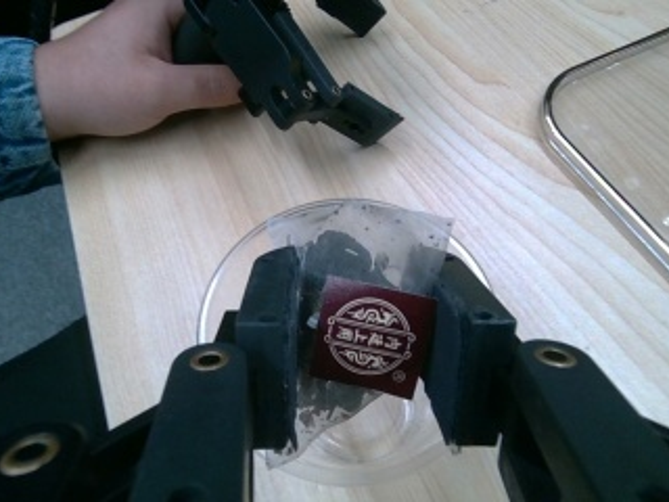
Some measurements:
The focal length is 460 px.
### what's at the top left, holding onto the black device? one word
Hand

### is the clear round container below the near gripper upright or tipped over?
It's standing upright on the table.

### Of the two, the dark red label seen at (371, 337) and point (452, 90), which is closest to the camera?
The dark red label seen at (371, 337).

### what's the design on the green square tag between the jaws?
The tag is dark red, not green; it has a round pale emblem

